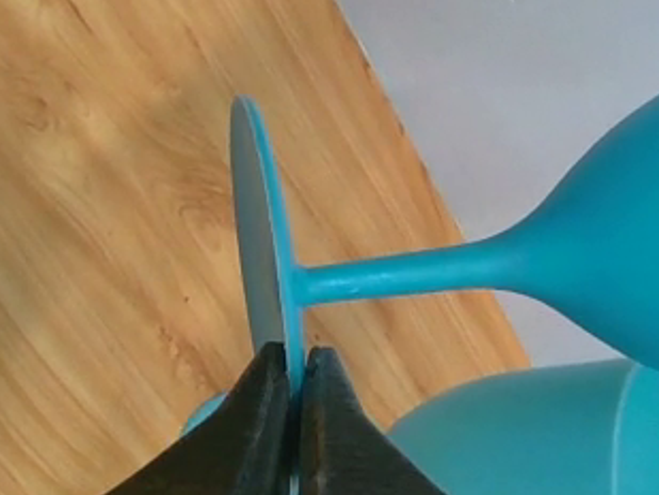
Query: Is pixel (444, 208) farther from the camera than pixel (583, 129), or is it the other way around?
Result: pixel (444, 208)
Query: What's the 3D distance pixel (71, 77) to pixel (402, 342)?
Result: 21 cm
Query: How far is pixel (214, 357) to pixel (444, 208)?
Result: 20 cm
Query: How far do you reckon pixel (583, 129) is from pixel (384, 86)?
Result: 11 cm
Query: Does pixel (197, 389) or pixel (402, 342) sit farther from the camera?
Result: pixel (402, 342)
